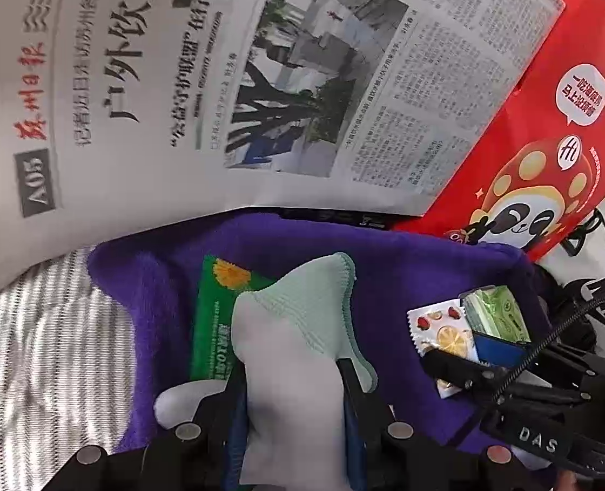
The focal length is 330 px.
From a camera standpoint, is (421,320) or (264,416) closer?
(264,416)

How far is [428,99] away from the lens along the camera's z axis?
15.8 centimetres

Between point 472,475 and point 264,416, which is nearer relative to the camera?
point 472,475

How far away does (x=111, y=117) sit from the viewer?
9.8 cm

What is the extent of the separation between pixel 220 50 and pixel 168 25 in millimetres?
24

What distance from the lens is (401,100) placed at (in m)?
0.15

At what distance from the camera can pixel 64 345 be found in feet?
0.43

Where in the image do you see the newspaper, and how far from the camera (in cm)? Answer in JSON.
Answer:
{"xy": [243, 70], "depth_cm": 12.4}

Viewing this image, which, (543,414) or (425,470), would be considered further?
(543,414)

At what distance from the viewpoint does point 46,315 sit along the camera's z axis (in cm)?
13.6

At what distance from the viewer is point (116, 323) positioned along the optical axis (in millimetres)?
152

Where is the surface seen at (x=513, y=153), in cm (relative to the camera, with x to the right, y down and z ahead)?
(15.2, -7.1, 19.8)

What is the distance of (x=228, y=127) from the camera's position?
13.8cm

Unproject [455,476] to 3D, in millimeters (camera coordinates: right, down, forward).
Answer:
(38, 55, 60)

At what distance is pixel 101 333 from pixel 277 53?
0.519ft

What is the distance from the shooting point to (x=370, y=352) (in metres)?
0.19

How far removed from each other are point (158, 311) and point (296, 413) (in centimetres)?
7.5
